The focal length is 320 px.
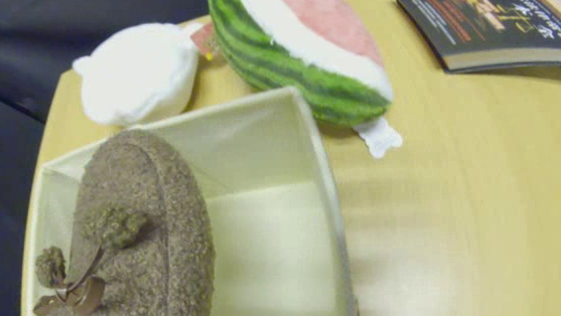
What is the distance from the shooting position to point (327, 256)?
26.8 cm

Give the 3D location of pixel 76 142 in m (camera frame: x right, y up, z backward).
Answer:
(-0.324, 0.045, -0.450)

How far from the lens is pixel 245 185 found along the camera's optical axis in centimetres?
29.4

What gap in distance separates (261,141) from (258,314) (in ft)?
0.570

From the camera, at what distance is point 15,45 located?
50.4 centimetres

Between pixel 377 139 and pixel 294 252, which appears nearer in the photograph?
pixel 294 252

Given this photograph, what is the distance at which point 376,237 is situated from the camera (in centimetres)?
28.2

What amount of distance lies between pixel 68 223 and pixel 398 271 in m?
0.284

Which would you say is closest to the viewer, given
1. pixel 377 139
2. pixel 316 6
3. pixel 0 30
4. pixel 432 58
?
pixel 316 6

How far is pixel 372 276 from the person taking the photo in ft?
0.868

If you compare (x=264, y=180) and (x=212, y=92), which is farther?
(x=212, y=92)

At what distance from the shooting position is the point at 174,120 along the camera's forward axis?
0.167 m

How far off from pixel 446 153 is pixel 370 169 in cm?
9.0

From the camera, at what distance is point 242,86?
39.9 centimetres

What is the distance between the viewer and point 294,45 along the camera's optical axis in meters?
0.252

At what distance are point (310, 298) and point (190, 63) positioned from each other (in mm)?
314

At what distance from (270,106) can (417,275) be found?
215 millimetres

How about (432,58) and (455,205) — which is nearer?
(455,205)

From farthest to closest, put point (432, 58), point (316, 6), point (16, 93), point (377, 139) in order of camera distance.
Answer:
1. point (16, 93)
2. point (432, 58)
3. point (377, 139)
4. point (316, 6)

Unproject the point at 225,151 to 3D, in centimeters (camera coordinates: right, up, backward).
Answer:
(-3.6, 0.5, -21.4)

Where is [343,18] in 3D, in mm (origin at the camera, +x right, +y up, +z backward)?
(66, 150, -265)

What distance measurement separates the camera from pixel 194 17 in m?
0.595

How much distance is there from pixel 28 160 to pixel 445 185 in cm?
94.7
